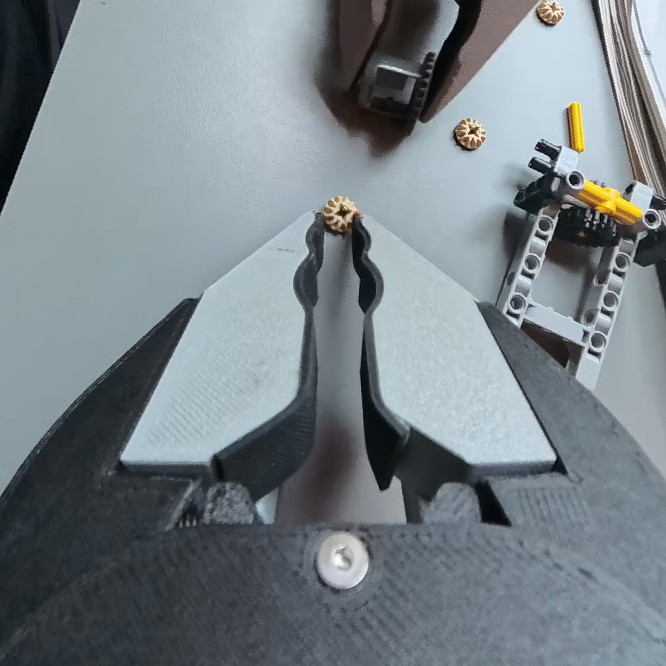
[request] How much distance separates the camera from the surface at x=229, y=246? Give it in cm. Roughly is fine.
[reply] Close to 14 cm.
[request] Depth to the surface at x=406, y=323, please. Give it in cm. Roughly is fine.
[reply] 9 cm or so.
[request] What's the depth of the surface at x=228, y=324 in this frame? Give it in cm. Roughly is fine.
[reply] That's 9 cm.
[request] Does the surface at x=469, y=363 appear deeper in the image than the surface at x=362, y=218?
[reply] No.
